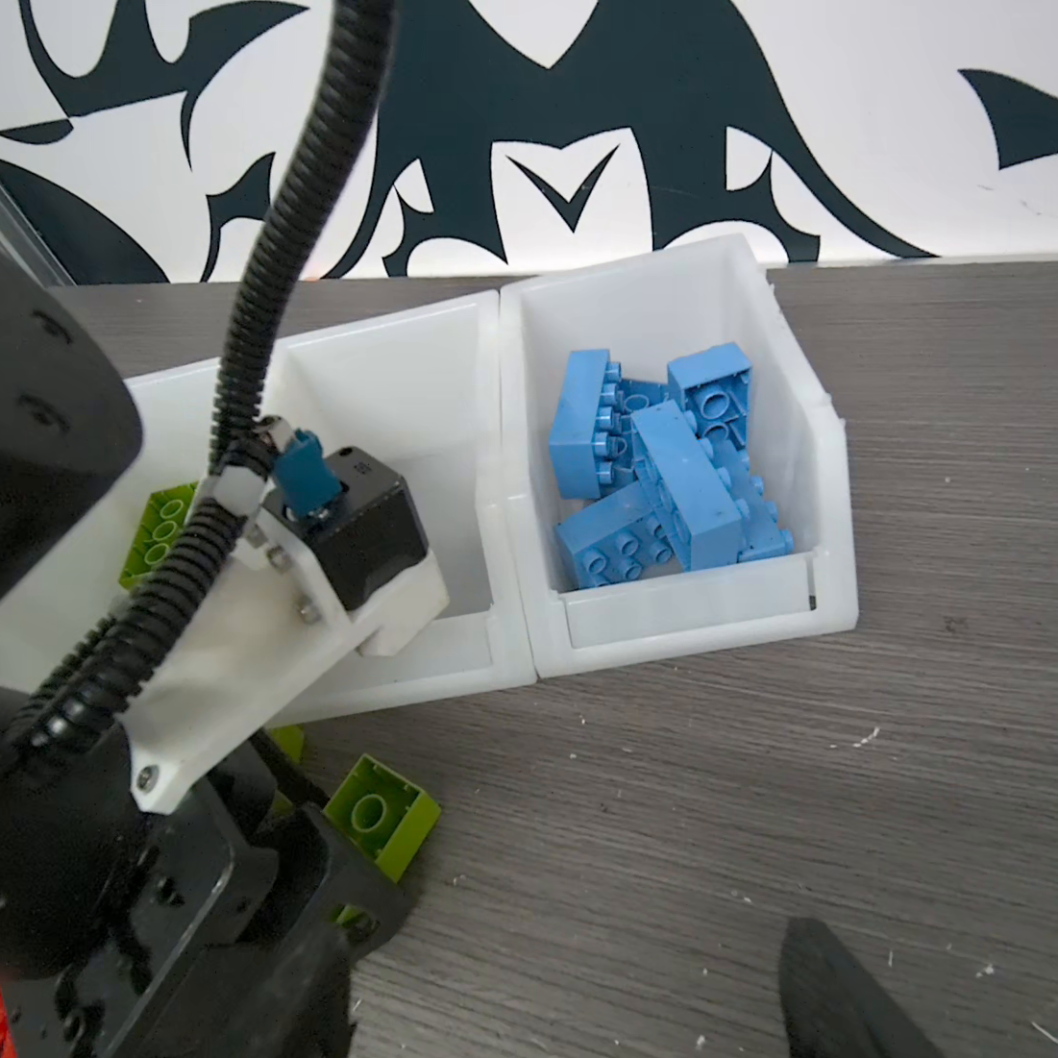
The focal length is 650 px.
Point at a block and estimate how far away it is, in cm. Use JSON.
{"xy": [588, 394], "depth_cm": 28.7}
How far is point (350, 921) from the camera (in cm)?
19.3
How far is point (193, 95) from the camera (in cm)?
51.8
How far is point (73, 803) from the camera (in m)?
0.136
